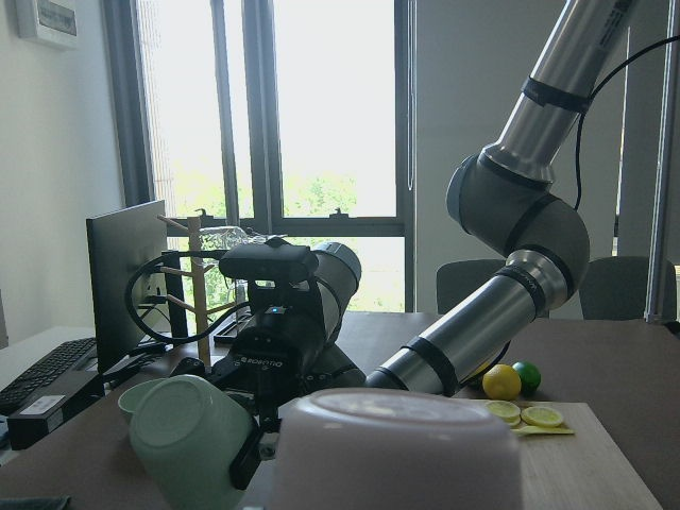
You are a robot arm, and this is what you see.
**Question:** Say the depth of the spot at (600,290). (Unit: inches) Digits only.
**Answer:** 79.6

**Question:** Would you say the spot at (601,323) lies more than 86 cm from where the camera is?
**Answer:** yes

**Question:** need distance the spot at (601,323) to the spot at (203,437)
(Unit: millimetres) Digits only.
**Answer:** 1260

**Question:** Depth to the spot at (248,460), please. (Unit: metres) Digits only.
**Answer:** 0.343

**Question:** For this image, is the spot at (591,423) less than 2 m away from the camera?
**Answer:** yes

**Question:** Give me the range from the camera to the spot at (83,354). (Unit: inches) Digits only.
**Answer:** 54.9

